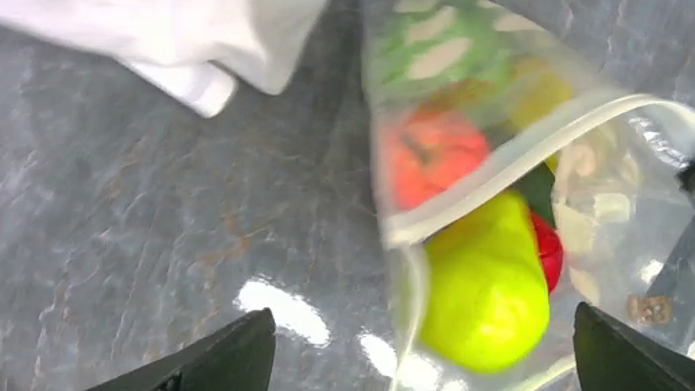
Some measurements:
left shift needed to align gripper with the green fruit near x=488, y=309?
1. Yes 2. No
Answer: 2
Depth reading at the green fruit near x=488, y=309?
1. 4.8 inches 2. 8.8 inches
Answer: 2
